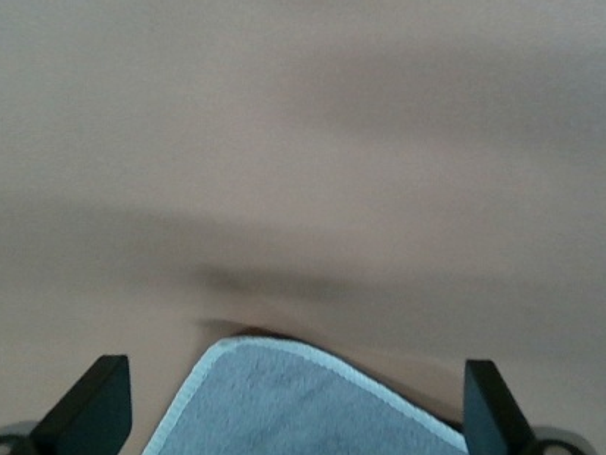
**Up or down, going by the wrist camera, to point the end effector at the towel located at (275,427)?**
Down.

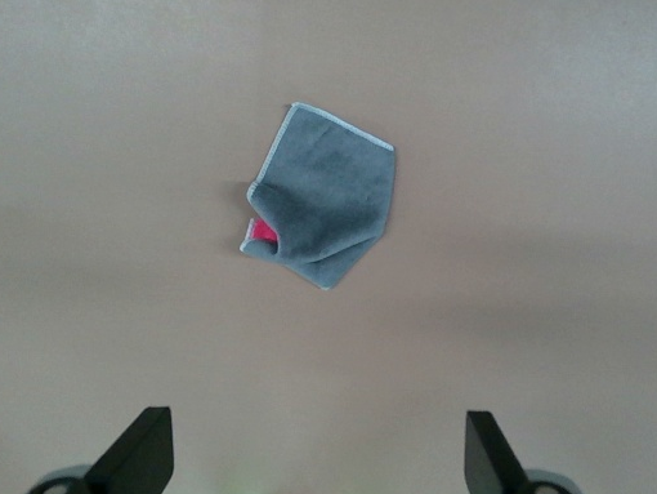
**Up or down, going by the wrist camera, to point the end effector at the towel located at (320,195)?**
Up.

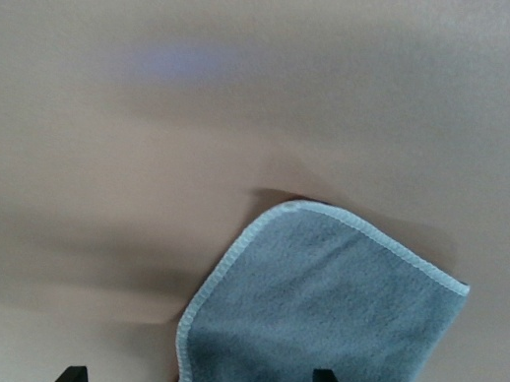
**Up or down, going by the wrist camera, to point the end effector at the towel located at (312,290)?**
Up.

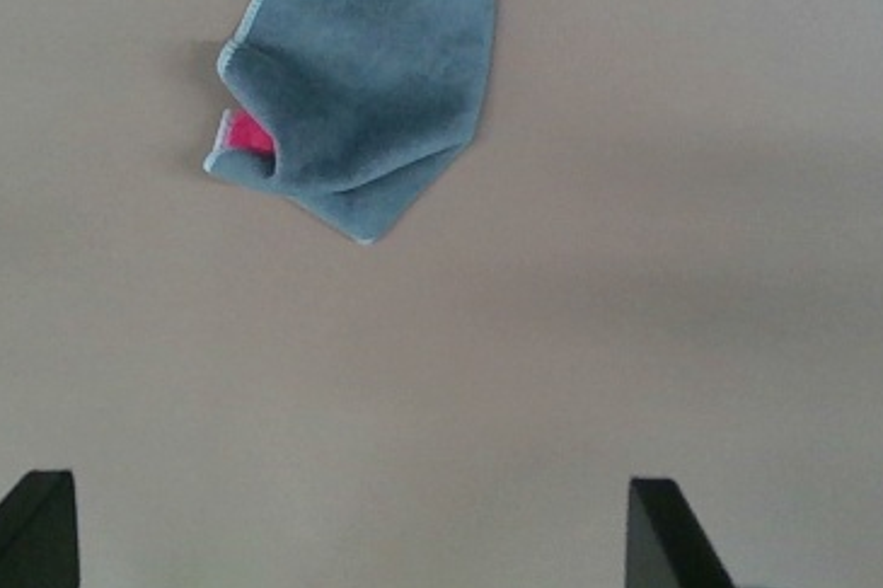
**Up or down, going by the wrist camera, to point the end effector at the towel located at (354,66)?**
Up.

